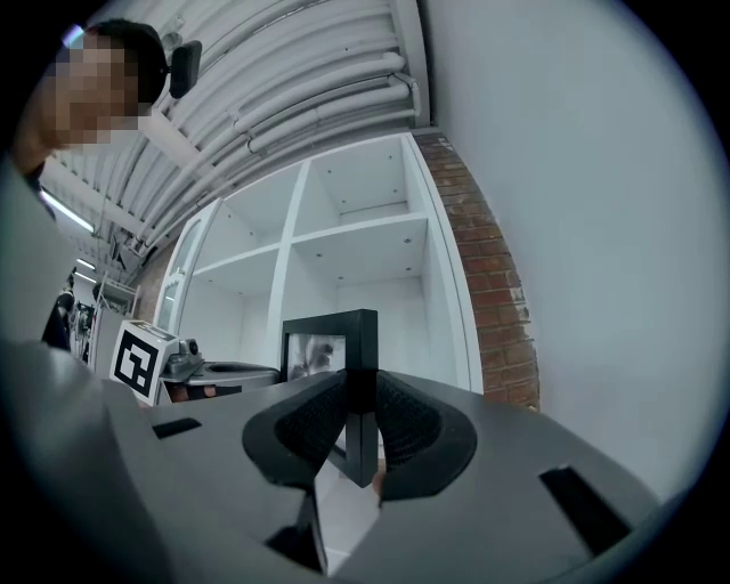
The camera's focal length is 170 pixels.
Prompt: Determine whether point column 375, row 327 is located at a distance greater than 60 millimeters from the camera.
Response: Yes

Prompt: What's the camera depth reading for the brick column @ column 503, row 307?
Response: About 449 millimeters

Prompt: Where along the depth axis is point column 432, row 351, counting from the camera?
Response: About 361 millimeters

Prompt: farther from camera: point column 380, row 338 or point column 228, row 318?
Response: Point column 228, row 318

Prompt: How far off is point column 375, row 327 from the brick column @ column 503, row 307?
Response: About 539 millimeters

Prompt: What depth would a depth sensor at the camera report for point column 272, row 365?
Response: About 241 millimeters

